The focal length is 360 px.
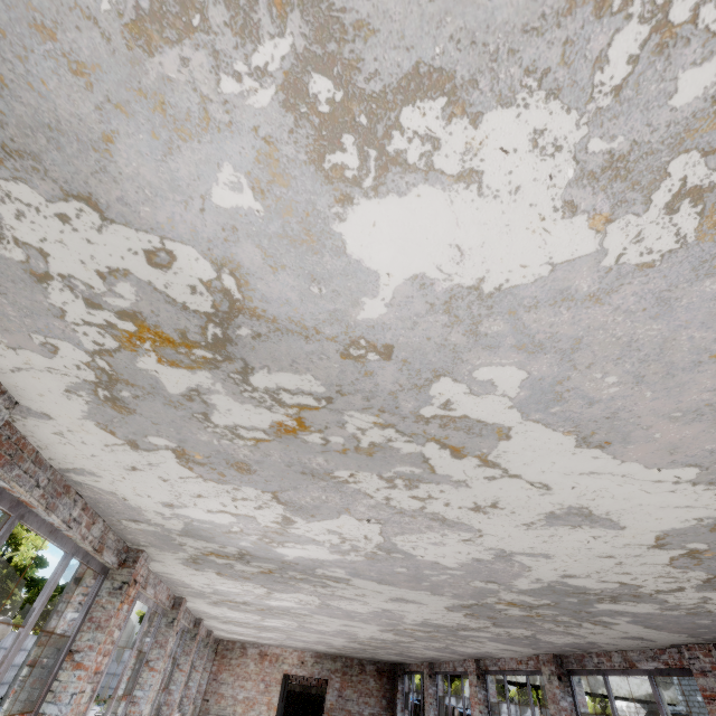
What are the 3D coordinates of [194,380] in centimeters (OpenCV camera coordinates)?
(-93, 13, 204)

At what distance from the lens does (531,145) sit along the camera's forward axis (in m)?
1.03

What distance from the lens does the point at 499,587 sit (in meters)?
4.85

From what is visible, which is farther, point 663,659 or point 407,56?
point 663,659

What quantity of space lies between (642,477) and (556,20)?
8.40 ft

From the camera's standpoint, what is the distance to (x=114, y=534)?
15.4 ft

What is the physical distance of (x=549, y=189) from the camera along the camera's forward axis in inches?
43.5

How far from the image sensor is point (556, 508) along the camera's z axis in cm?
281

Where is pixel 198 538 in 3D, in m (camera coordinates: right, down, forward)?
(-2.02, 2.29, 4.54)

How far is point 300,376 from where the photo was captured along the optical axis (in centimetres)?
191

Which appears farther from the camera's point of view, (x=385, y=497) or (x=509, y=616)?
(x=509, y=616)

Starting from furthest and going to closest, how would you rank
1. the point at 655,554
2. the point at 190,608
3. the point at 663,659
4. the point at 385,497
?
the point at 190,608
the point at 663,659
the point at 655,554
the point at 385,497

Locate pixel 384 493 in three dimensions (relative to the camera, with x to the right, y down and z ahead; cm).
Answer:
(22, 111, 293)

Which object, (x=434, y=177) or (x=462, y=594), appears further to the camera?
(x=462, y=594)

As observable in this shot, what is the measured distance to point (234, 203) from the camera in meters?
1.24

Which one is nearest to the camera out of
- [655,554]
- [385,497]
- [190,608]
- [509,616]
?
[385,497]

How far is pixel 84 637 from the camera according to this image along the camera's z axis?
4562mm

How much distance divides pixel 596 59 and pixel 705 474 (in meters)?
2.53

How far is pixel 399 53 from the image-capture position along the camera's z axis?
2.97 feet

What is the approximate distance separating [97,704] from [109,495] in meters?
43.1

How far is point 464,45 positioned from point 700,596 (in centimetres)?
617

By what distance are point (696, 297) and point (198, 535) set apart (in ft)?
16.7

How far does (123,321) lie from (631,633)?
908 cm
